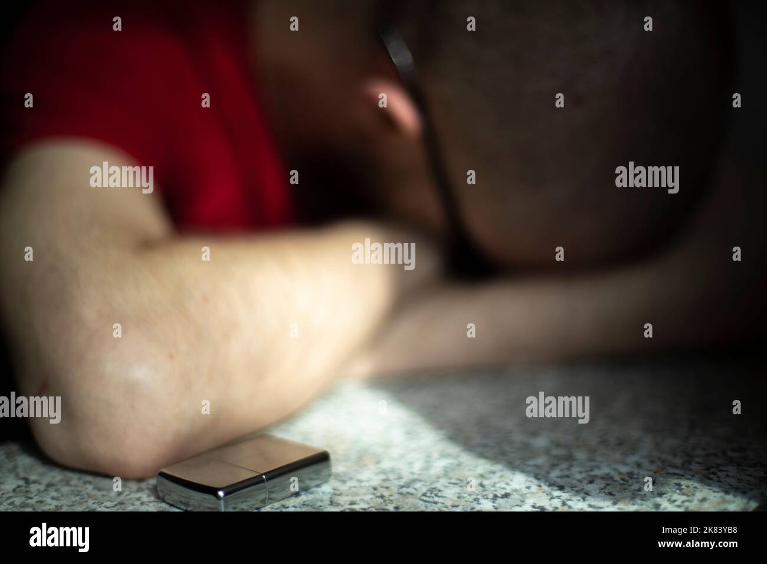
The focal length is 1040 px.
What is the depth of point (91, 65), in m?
0.536
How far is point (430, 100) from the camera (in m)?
0.557
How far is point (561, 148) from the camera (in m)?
0.535
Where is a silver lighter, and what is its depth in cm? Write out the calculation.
Position in the image: (243, 474)
Edge pixels: (157, 489), (329, 461)
Span in pixels = √((329 - 157)² + (489 - 461)²) = 174 px
Actual span ≈ 6.6 cm
Depth = focal length × actual span / span in pixels = 1040 × 6.6 / 174 = 39.4 cm
